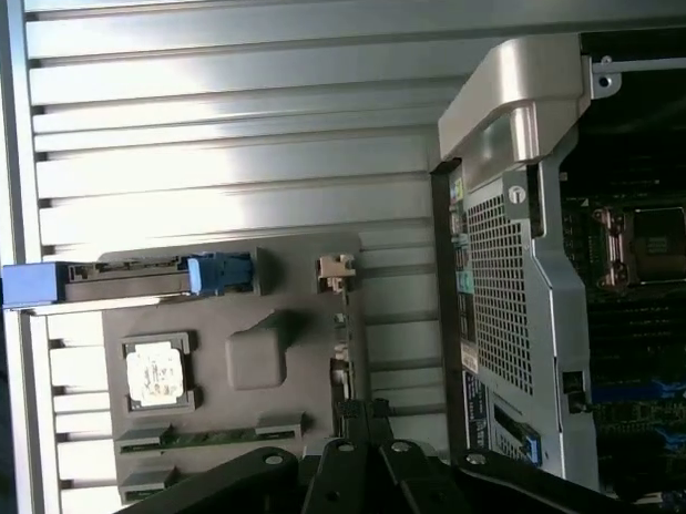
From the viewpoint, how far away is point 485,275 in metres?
0.29

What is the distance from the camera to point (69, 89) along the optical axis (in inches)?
14.63

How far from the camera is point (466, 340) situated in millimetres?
338

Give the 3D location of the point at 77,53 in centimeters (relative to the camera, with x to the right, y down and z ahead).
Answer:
(-22.9, -17.5, 37.2)

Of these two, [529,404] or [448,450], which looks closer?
[529,404]

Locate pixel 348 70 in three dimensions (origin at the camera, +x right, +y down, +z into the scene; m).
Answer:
(0.005, -0.160, 0.377)

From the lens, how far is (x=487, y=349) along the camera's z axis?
11.62 inches

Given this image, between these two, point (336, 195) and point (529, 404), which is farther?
point (336, 195)

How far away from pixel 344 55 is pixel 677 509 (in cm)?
46.4

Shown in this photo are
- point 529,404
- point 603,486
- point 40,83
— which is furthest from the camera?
point 40,83

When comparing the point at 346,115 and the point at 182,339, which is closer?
the point at 182,339

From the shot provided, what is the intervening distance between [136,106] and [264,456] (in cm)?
36.1

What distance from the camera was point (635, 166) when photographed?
1.175ft

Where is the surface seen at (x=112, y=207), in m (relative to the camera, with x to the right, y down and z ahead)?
(-0.196, -0.042, 0.368)

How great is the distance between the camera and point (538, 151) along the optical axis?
208mm

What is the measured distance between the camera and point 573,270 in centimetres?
21.0

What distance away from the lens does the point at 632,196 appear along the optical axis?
1.173 ft

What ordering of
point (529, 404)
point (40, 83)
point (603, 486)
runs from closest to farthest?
1. point (529, 404)
2. point (603, 486)
3. point (40, 83)

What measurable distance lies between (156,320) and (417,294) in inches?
8.63

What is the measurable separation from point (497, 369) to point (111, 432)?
12.54 inches

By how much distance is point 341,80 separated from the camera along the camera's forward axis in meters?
0.38

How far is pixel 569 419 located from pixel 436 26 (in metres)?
0.33
